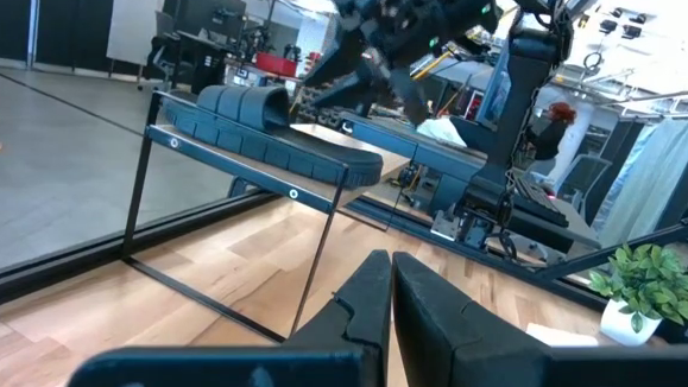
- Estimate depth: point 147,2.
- 3.38 metres
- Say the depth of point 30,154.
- 2.09 metres
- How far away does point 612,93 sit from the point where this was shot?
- 2.91 metres
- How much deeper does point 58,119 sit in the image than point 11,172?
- 0.71 metres
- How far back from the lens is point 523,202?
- 0.89 metres
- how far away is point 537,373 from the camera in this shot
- 0.04 metres
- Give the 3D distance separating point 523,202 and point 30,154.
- 2.42 metres
